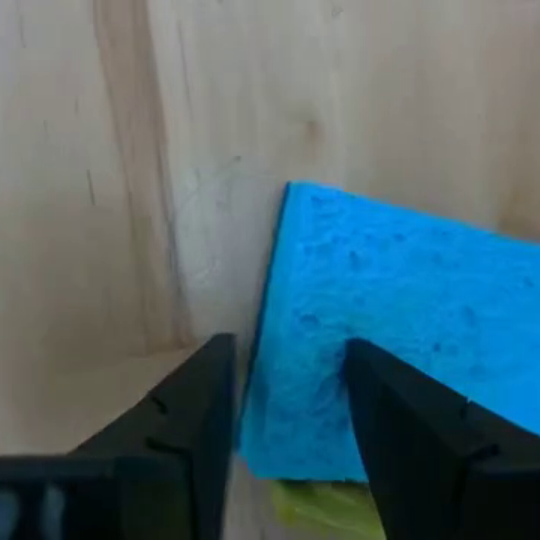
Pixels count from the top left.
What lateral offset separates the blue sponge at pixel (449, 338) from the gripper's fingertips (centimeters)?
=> 3.8 cm to the right
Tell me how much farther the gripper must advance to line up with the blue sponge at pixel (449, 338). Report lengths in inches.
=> approximately 0.3 in
